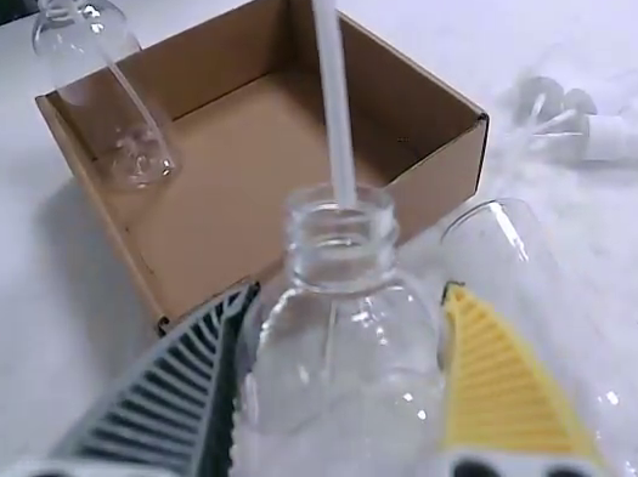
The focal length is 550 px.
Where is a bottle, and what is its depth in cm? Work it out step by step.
Position in the image: (83, 37)
Opposite edges: (36, 50), (119, 10)
Size in pixels = sqrt((119 - 36)^2 + (50 - 10)^2) = 92 px
Physical size: about 3.9 cm
Distance from the camera = focal length * physical size / size in pixels = 550 * 3.9 / 92 = 23.3 cm
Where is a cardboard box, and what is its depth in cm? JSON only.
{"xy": [235, 79], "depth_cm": 33.1}
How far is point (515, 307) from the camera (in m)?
0.236
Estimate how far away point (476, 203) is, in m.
0.275
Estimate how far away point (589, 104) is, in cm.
28.9
